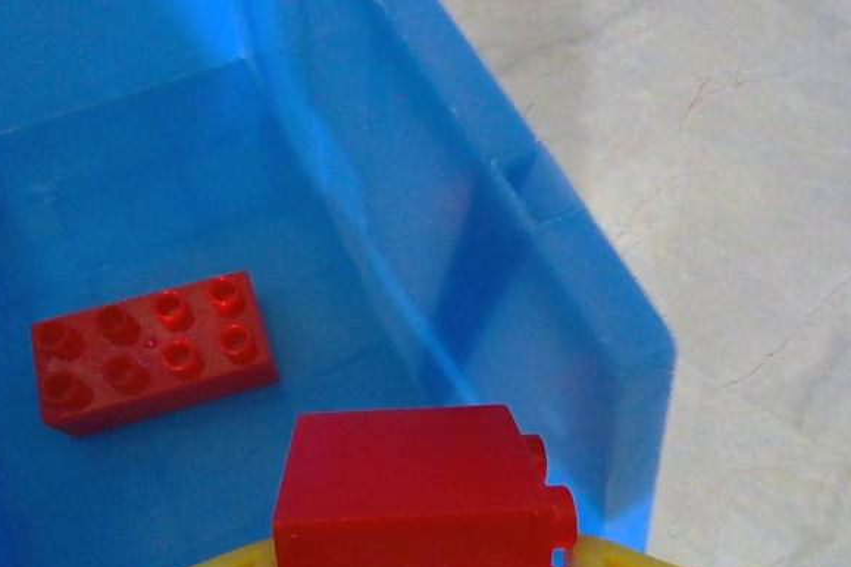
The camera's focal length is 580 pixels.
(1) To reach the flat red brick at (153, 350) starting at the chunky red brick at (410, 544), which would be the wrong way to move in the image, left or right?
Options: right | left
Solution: right
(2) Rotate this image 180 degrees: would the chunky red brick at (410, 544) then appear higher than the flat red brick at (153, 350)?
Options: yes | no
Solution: yes
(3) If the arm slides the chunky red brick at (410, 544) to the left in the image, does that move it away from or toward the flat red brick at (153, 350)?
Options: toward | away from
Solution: toward
